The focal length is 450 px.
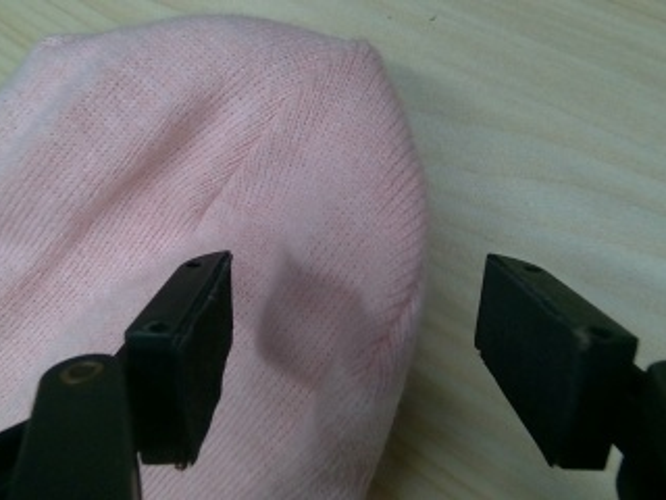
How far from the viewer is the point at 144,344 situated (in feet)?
0.203

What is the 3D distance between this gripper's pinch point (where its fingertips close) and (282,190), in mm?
29

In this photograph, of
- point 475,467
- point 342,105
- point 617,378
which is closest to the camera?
point 617,378

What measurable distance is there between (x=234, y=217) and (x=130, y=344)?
6.4 centimetres

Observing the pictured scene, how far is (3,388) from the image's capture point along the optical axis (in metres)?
0.135

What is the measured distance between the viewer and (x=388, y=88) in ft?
0.360

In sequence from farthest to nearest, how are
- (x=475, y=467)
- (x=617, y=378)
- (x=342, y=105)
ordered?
(x=475, y=467), (x=342, y=105), (x=617, y=378)

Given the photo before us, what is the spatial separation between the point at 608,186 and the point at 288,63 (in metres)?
0.096

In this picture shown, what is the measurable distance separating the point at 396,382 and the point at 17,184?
11.5cm

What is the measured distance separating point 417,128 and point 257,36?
0.186 feet

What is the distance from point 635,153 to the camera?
132mm

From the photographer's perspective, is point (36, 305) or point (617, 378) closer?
point (617, 378)

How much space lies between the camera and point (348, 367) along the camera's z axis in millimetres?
103

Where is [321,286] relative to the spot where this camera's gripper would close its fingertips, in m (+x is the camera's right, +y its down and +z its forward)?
(-0.006, 0.000, -0.003)

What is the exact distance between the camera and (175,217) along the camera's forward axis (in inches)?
5.03

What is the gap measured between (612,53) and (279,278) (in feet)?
0.385

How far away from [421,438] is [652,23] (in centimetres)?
13.8

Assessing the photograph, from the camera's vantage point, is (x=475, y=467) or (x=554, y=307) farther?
(x=475, y=467)

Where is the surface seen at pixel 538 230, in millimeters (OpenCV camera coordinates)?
(60, -6, 135)

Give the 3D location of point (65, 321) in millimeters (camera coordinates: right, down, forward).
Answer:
(-82, 22, 133)

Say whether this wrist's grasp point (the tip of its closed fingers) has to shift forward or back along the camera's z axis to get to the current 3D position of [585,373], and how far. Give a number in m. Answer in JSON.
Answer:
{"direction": "back", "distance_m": 0.044}

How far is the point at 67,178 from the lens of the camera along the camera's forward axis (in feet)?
0.397

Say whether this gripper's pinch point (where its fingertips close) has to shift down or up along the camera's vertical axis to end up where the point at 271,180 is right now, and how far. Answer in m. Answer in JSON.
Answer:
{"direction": "up", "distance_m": 0.027}

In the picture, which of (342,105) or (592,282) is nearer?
(342,105)

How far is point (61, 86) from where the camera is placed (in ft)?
0.381

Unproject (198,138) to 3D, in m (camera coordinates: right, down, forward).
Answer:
(-0.036, -0.030, 0.120)

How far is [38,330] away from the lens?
13.5cm
